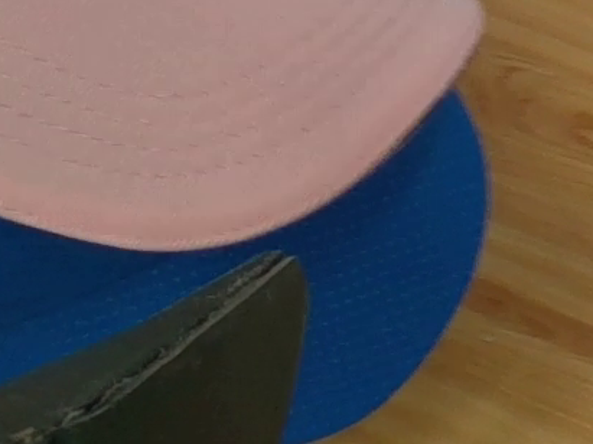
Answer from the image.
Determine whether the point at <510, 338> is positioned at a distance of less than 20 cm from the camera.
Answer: Nope.
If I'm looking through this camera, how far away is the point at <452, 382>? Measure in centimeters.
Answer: 35.6 cm, roughly.
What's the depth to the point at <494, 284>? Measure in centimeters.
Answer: Estimated at 37.3 cm.
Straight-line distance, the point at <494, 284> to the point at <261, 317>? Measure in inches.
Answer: It's about 9.8 in.
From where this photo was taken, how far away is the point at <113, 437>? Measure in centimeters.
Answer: It's about 9.5 cm away.
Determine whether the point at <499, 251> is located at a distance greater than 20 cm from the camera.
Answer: Yep.
